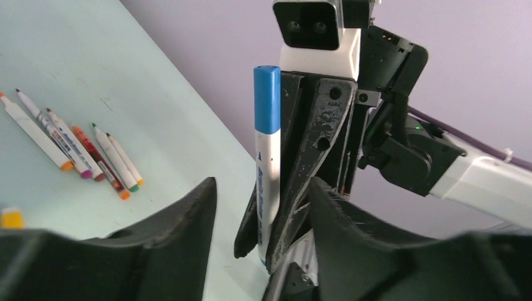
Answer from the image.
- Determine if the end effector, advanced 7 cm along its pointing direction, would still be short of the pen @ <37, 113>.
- Yes.
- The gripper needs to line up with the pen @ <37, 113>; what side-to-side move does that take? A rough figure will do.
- Should be 27 cm to the left.
